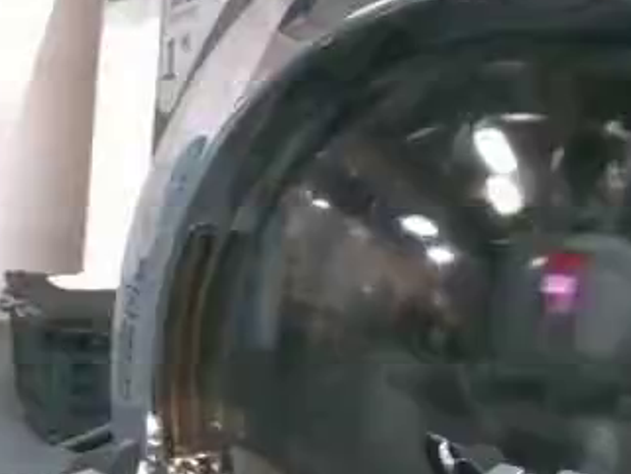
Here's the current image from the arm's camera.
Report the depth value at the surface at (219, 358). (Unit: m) 0.453m.
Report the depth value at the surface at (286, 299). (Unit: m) 0.449m.
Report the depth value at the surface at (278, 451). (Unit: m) 0.453m.
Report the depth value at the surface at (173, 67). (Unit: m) 0.500m.
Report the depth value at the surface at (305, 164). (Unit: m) 0.423m.
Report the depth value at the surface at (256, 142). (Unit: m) 0.403m.
